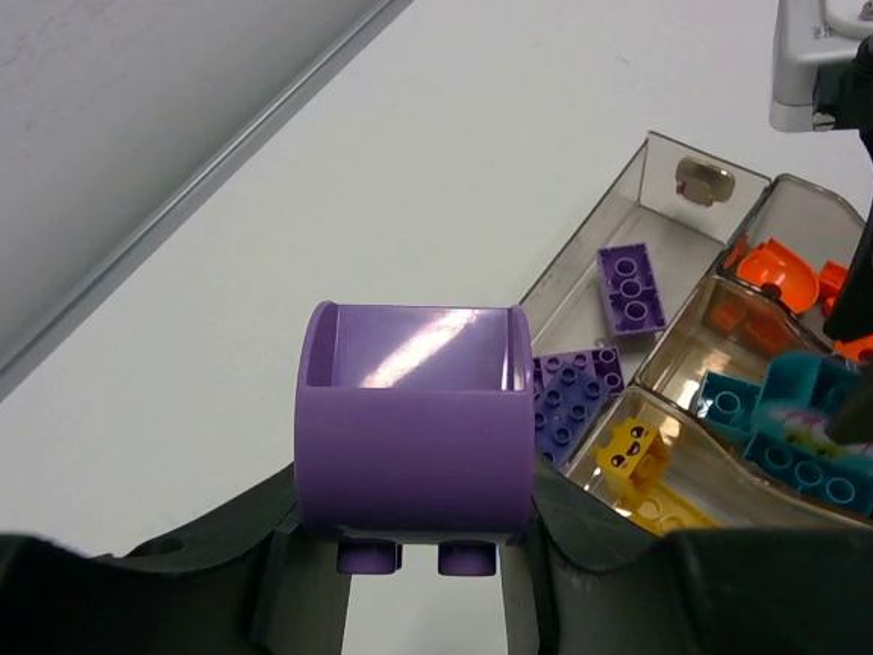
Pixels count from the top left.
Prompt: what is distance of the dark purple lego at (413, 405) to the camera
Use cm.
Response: 7.8 cm

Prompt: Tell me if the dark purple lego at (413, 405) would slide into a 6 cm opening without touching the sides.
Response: yes

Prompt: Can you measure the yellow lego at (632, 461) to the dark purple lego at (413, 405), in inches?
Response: 9.7 in

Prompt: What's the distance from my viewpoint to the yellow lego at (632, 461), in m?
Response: 0.300 m

